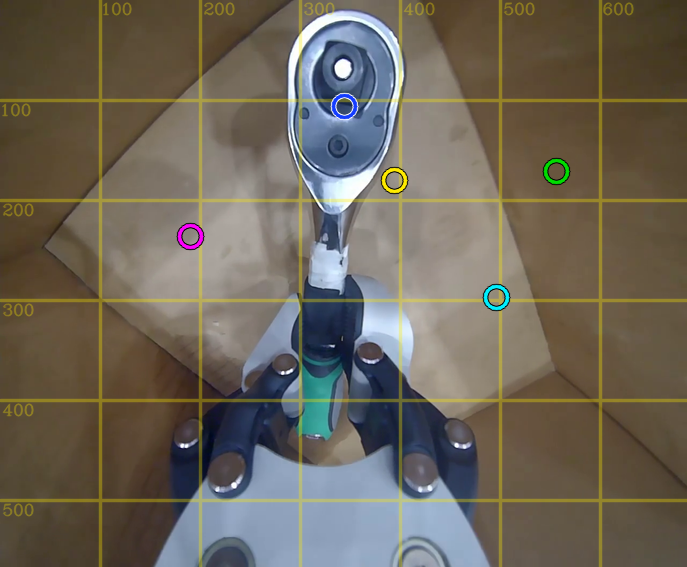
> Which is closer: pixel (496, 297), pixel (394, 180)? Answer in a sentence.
Pixel (394, 180) is nearer.
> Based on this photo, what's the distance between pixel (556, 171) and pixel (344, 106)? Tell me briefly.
Roughly 120 millimetres in a straight line.
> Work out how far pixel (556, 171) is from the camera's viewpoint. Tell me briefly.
Close to 124 millimetres.
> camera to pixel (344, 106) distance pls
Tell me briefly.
74 millimetres or so.
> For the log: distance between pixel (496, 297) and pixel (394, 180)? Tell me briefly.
About 112 millimetres, straight-line.
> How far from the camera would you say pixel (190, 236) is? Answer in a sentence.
Its depth is about 146 millimetres.
